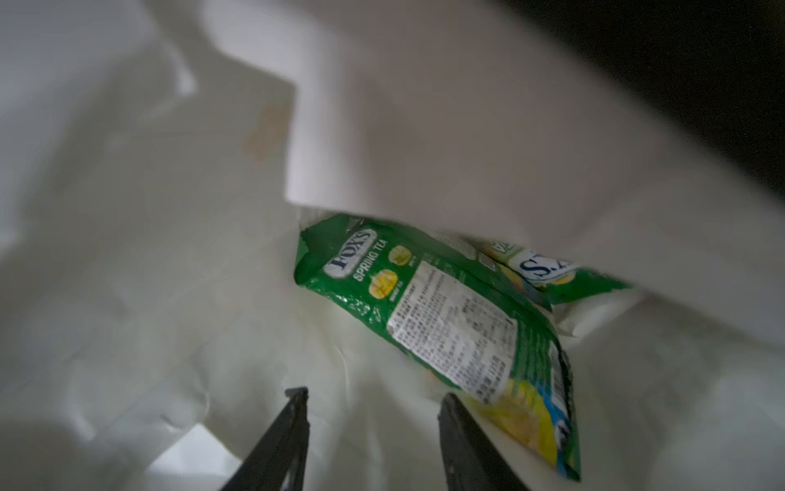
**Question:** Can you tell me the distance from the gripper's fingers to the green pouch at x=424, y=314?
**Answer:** 5.0 cm

